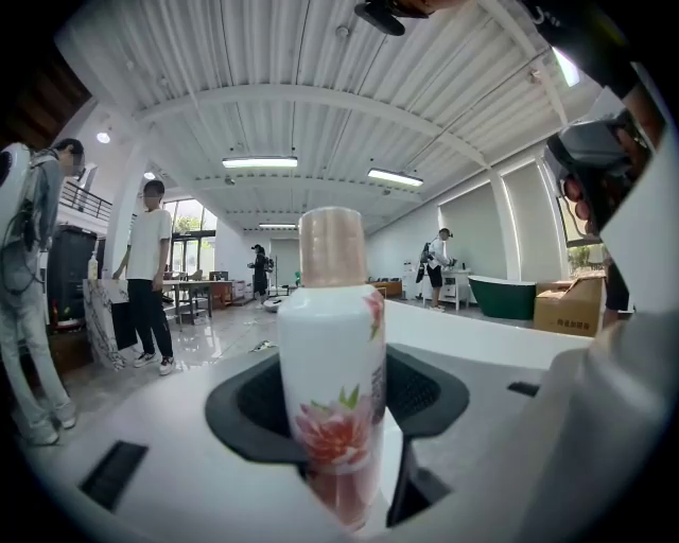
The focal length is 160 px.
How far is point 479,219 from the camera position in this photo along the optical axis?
9.385 feet

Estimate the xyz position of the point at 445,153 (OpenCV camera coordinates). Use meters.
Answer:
(1.953, -2.193, 2.277)

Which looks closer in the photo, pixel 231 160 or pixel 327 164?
pixel 231 160

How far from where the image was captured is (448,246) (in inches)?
147.09

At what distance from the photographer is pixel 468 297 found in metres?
3.021

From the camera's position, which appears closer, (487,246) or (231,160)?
(231,160)

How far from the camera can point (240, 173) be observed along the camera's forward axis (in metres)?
2.614

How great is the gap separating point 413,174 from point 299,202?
2.990 metres

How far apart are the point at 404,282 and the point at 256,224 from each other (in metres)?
5.238

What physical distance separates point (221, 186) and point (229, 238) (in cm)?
244.8

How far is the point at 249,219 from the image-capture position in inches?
178.76

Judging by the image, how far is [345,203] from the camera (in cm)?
442.3

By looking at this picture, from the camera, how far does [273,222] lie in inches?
191.21

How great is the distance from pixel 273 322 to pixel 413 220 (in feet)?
15.784

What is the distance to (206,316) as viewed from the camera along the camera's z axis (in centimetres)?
281.6

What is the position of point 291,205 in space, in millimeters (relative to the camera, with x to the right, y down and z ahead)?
(-1419, -1879, 4316)

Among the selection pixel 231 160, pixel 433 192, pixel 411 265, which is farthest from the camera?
pixel 411 265

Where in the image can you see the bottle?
(331, 361)
